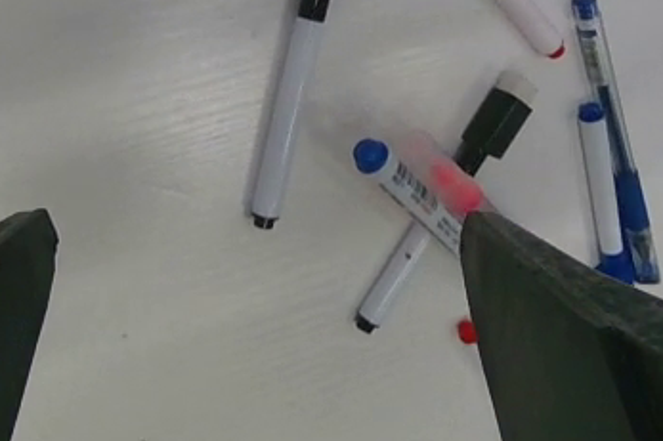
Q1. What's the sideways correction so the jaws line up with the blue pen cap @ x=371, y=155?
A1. That's 0.033 meters right.

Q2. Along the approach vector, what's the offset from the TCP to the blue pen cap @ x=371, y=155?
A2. The blue pen cap @ x=371, y=155 is 0.064 meters ahead.

